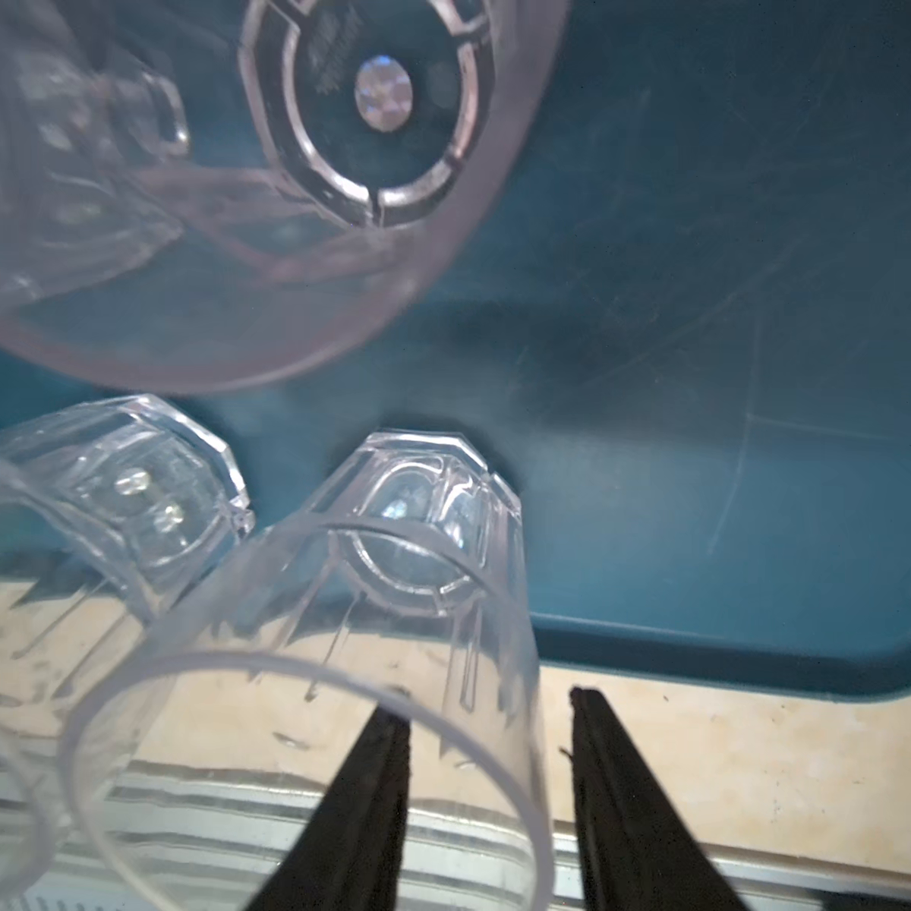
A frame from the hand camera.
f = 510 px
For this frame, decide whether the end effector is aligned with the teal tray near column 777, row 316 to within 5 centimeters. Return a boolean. False
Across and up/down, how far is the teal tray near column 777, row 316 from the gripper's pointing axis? Move the gripper 7.7 centimeters to the right and 5.7 centimeters up.
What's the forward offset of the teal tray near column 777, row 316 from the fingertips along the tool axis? About 7.4 centimeters along the axis.
